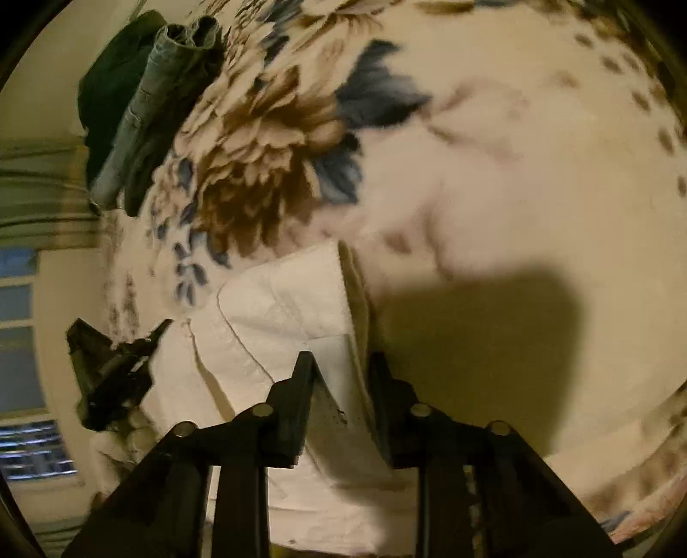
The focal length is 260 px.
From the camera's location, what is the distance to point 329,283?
10.8 centimetres

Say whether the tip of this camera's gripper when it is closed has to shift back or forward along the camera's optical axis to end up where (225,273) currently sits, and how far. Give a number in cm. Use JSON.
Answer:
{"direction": "forward", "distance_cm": 4.4}

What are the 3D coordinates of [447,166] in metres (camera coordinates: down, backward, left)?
(-0.049, -0.090, -0.042)

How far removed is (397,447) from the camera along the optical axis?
0.064 meters

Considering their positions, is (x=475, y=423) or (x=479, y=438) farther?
(x=475, y=423)

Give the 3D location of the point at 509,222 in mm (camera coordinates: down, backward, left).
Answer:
(-25, -81, -62)

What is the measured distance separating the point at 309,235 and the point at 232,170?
8.7 cm

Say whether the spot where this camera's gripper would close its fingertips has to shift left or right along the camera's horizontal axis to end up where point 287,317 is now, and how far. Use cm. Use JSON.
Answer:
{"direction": "left", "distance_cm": 2.6}

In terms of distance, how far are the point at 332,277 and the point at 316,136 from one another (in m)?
0.077

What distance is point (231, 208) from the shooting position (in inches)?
6.41

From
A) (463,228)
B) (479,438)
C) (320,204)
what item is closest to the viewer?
(479,438)

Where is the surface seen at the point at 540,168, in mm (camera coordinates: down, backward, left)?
(-46, -70, -75)

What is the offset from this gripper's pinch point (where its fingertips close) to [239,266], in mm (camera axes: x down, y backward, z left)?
(-52, -33, 67)

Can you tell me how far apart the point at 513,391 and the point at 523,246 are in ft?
0.185

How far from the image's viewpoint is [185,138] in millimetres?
215

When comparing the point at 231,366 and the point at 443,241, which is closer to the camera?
the point at 443,241

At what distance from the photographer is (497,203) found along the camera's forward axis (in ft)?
0.270

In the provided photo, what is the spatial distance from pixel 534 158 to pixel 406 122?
0.185 feet

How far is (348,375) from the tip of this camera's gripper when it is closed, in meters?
0.025

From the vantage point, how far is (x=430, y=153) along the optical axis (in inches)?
3.67

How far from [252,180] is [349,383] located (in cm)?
13.0

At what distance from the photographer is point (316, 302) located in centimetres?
11.1

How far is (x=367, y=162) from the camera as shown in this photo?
10.8cm

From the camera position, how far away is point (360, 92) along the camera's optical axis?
10.5cm

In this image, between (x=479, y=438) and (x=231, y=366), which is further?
(x=231, y=366)

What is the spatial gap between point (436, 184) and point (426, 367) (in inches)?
2.94

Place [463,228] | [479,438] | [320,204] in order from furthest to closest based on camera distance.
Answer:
[320,204] > [463,228] > [479,438]
